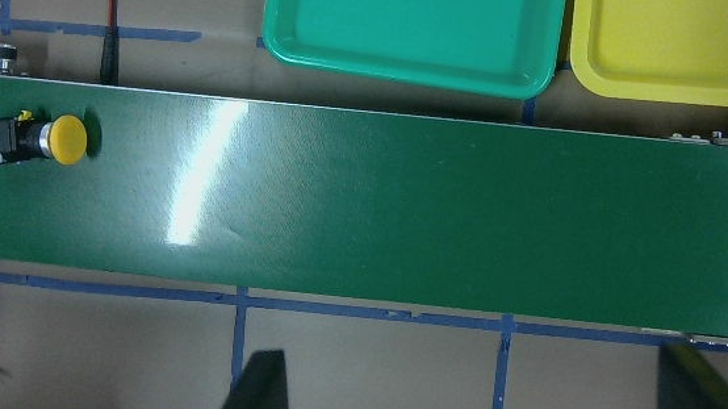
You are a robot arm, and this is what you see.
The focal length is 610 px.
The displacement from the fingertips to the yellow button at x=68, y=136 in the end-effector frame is 11.5 in left, 1.0 in up and 12.7 in forward.
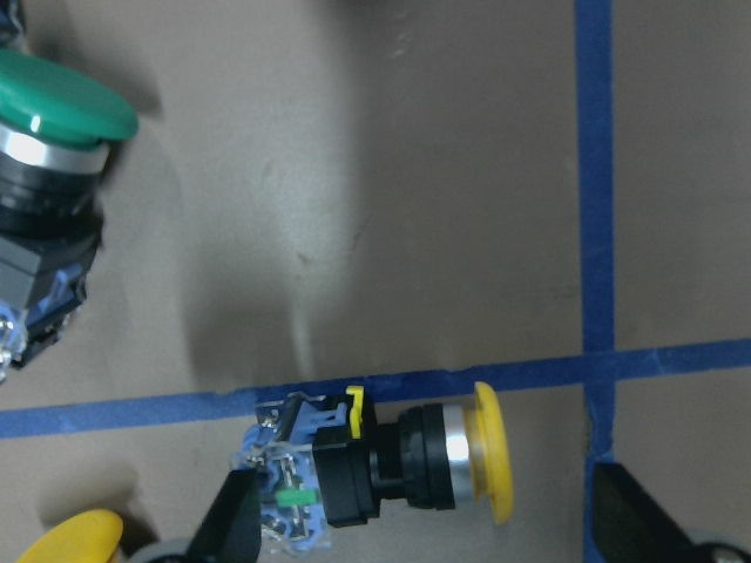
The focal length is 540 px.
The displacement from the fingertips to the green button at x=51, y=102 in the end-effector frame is 3.3 in left, 4.0 in up and 1.2 in back.
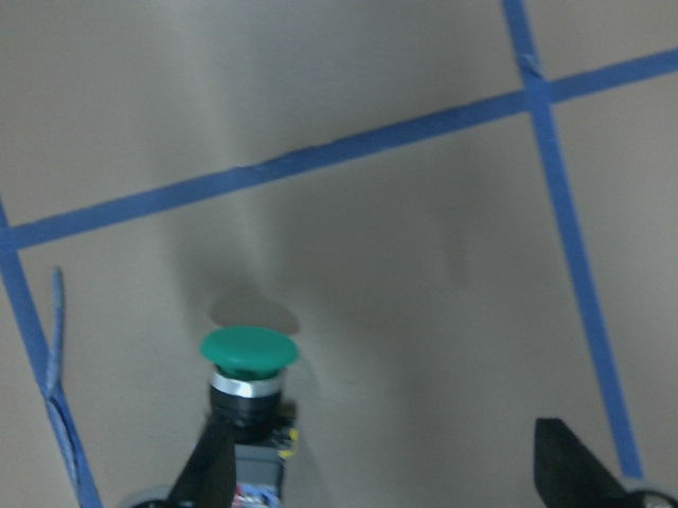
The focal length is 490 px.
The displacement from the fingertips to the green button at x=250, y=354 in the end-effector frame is 1.8 in left, 0.7 in up and 1.0 in forward.
